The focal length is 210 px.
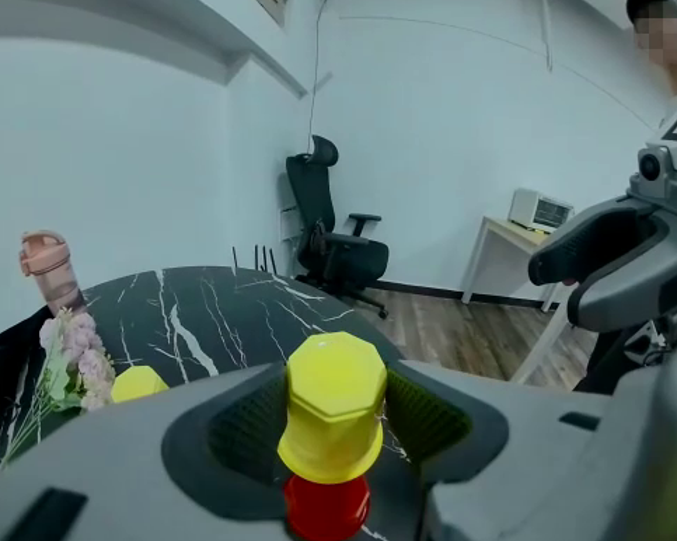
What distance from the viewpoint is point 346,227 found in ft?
5.267

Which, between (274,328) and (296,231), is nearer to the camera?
(274,328)

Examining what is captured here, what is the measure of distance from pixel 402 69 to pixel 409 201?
934 millimetres

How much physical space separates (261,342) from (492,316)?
1.863 metres

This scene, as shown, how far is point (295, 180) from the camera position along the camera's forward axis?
1063 mm

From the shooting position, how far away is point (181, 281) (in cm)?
41.6

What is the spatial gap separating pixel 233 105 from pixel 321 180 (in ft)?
2.408

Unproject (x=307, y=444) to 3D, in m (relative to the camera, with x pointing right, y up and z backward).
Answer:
(-0.017, -0.103, -0.104)

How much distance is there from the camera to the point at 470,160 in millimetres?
1246

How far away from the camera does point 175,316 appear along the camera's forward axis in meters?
0.315

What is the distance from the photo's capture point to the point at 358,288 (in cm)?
165.0

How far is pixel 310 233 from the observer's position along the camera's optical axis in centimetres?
120.3

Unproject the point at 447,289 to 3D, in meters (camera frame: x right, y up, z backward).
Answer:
(0.937, -0.168, -1.704)

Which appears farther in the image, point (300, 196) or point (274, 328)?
point (300, 196)

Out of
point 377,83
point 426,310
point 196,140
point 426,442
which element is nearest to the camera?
point 426,442

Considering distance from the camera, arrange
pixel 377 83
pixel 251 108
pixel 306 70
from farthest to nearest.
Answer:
pixel 377 83 → pixel 306 70 → pixel 251 108

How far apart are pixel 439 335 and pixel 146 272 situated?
1.523 m

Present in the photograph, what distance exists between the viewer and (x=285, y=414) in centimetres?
10.2

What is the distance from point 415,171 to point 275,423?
5.189ft

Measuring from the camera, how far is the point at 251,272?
48.2cm

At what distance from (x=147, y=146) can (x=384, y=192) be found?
1.369 m

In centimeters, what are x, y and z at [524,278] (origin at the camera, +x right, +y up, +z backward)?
(162.7, -8.5, -151.0)

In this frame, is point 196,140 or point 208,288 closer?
point 208,288
